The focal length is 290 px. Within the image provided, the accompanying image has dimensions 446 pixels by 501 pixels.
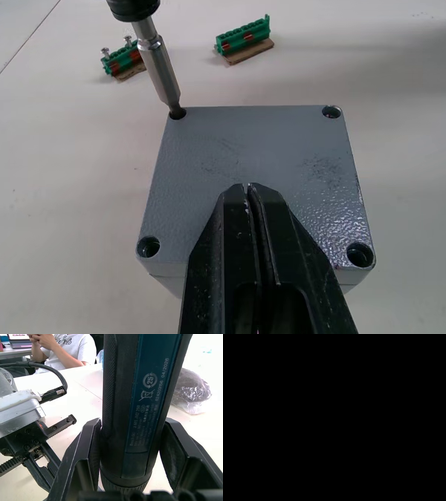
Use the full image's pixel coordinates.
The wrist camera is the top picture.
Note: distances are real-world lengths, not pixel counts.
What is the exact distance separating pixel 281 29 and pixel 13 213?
0.25 metres

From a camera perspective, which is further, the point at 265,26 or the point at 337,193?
the point at 265,26

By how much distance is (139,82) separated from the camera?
23.4 cm

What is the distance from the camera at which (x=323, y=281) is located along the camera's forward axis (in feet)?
0.20

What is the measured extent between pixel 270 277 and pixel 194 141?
0.07 metres

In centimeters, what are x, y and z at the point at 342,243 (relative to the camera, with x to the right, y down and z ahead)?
(3.8, 2.4, 9.3)

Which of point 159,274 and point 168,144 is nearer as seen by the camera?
point 159,274

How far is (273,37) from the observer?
0.833 feet

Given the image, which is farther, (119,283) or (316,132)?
(119,283)

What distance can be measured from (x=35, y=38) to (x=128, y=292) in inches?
10.52

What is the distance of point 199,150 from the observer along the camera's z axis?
120 mm

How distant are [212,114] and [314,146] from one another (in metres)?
0.05

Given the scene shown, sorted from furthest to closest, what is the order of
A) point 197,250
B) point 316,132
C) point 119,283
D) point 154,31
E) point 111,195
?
point 111,195
point 119,283
point 316,132
point 154,31
point 197,250

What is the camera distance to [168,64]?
4.60 inches

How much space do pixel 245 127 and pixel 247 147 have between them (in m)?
0.01

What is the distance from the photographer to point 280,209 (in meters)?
0.08

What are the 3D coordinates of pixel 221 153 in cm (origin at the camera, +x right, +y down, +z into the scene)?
(-0.1, -0.6, 11.9)

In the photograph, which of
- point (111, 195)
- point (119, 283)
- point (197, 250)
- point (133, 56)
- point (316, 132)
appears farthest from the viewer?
point (133, 56)

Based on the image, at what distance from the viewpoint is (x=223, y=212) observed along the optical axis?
0.08 m

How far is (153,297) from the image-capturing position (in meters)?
0.14

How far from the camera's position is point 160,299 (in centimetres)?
14.2

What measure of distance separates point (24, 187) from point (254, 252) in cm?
18.0

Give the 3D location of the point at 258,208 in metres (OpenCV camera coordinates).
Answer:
(0.010, 0.012, 0.086)
